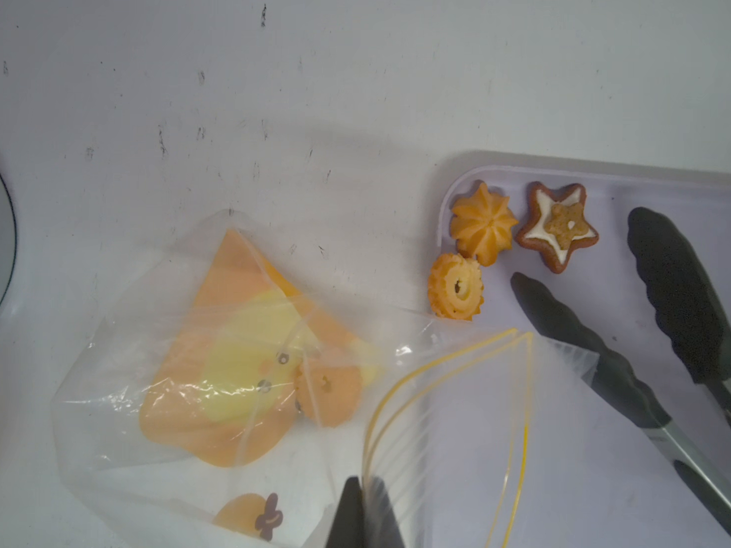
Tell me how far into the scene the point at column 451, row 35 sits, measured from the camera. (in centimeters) It's 23.7cm away.
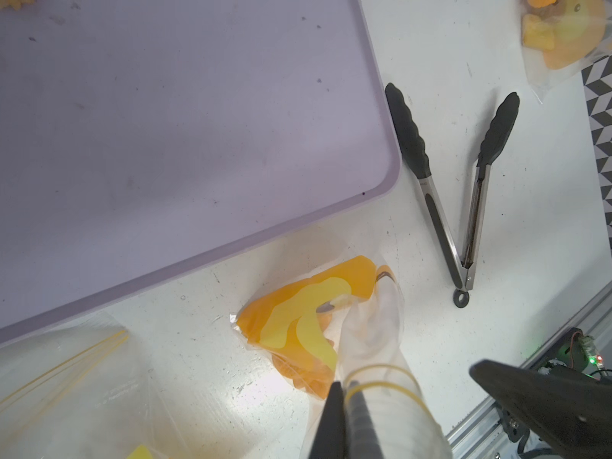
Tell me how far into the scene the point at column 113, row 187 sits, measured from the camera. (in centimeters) It's 21.7cm away.
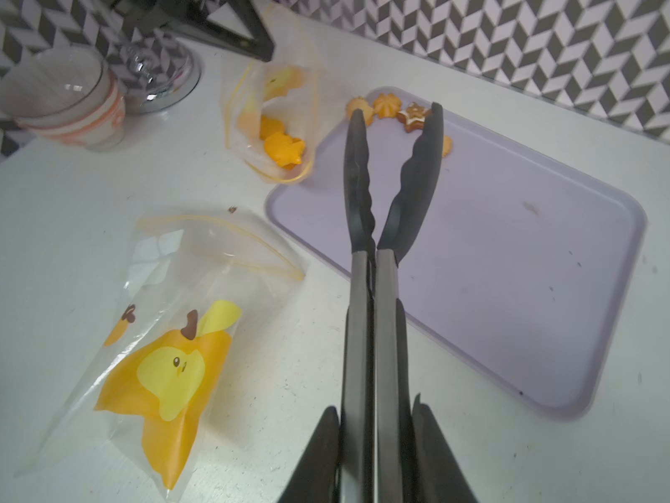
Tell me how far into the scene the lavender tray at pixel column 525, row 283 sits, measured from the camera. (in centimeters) It's 29.0cm away.
